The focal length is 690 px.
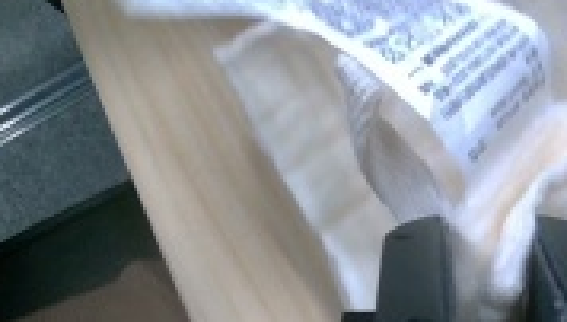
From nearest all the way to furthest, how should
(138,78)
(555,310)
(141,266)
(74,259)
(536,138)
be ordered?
(555,310) < (536,138) < (138,78) < (141,266) < (74,259)

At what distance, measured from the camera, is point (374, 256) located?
14.2 cm

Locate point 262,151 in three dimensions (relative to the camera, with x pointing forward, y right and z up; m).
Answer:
(0.183, -0.005, 0.002)

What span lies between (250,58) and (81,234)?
23.9 centimetres

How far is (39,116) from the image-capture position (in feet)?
4.346

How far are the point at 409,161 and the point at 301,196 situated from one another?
0.144 ft

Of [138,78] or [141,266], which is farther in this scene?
[141,266]

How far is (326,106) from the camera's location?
17.6 cm

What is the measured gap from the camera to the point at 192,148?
19.4cm

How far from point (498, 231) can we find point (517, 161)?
21 mm

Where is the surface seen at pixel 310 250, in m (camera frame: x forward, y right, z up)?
(0.159, 0.006, -0.020)

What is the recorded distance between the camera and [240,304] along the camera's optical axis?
6.19 inches

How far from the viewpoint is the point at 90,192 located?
1167mm

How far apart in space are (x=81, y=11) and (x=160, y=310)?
0.363ft

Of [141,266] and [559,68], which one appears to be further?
[141,266]

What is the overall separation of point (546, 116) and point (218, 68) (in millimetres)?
105

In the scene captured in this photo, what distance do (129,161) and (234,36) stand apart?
1.84 inches

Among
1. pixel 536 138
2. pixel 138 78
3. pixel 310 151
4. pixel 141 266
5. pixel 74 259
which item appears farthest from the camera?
pixel 74 259

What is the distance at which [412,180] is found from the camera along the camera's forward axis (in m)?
0.126

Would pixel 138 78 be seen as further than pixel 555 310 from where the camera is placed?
Yes

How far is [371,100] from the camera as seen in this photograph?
5.34 inches

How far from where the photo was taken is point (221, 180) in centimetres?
18.3

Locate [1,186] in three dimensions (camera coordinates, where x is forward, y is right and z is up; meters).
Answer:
(1.249, -0.452, -0.047)
